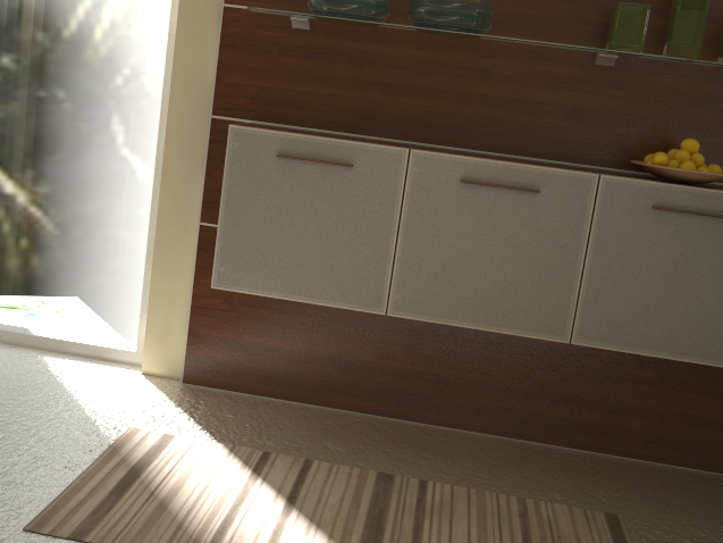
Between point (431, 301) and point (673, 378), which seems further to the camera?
point (673, 378)

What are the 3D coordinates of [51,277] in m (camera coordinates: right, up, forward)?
(-1.26, -0.03, 4.04)

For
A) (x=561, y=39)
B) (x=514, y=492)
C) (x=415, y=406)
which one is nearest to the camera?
(x=514, y=492)

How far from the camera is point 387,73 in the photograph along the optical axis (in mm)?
3638

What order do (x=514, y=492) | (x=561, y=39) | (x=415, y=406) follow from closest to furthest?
(x=514, y=492), (x=561, y=39), (x=415, y=406)

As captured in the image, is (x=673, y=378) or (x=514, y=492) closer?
(x=514, y=492)

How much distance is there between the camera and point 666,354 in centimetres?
337

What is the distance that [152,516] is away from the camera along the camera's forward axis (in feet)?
8.87

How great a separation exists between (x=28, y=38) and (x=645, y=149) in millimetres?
2376

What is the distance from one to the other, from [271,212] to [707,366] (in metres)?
1.67

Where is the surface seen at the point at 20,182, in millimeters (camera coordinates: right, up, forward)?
(-1375, 360, 3988)

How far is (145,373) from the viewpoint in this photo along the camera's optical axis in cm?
395

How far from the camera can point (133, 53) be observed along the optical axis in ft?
12.7

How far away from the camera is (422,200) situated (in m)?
3.36

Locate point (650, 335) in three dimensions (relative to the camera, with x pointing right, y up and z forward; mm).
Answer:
(945, -210, 3363)

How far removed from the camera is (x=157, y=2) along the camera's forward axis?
3829mm

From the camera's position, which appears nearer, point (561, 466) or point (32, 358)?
point (561, 466)

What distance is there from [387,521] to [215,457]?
628 mm

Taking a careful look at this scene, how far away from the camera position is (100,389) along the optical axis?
12.1 feet

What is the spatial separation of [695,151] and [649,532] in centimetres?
123

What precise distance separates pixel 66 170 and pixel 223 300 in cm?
84

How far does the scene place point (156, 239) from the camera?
385 cm

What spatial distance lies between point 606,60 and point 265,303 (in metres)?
1.51
